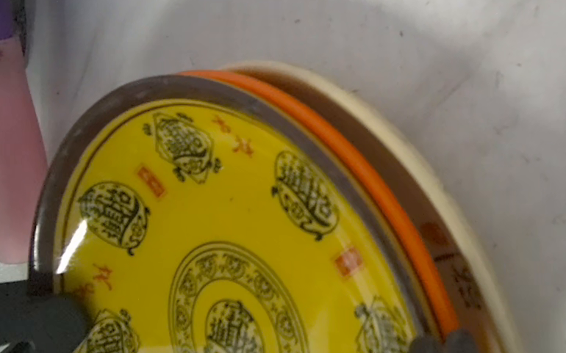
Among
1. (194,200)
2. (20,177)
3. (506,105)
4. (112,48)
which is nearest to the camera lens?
(506,105)

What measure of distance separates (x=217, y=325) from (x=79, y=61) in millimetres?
150

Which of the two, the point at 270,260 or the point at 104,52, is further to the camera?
the point at 104,52

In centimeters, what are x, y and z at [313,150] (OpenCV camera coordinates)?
(0.7, -0.6, 11.2)

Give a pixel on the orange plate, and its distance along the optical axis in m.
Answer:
(389, 203), 0.103 m

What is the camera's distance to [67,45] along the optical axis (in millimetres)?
268

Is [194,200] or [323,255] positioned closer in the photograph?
[323,255]

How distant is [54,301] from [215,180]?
0.263ft

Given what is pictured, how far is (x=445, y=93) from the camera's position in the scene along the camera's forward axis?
112 mm

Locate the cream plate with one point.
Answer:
[462, 228]

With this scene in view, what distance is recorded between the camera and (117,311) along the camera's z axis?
198 millimetres

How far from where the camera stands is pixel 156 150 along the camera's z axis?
0.161 meters

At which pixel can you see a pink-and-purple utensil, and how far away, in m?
[4, 138], 0.272 m

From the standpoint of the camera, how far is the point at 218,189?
15.1 centimetres

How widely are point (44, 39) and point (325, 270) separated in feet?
0.721

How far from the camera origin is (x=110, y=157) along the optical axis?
17.6 cm

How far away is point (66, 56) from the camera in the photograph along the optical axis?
0.270 m

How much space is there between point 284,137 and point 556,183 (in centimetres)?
6.2

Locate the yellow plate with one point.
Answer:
(228, 321)

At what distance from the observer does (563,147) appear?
0.093 meters

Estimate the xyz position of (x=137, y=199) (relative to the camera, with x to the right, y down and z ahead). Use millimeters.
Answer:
(-42, 5, 177)
